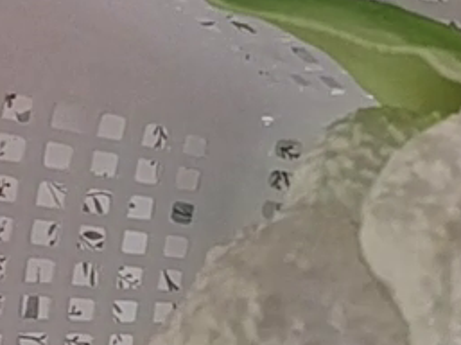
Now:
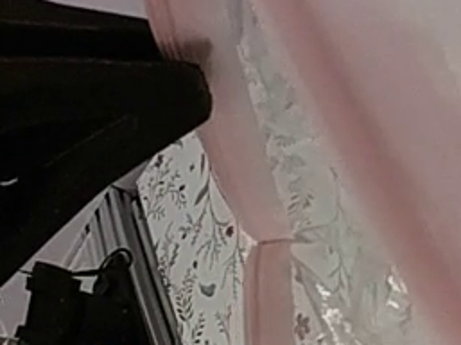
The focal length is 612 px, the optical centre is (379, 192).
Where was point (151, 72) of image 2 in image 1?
moved
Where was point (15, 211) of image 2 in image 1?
moved
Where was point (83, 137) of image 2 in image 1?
moved
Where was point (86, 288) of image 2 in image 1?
out of view
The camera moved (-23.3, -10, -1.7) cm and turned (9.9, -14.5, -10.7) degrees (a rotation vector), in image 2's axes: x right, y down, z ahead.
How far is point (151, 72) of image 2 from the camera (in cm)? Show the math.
Match in image 1: it moved, so can't triangulate
Depth by eye ≈ 11.3 cm
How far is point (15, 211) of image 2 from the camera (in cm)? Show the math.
Match in image 1: it moved, so can't triangulate
Depth by eye ≈ 12.6 cm
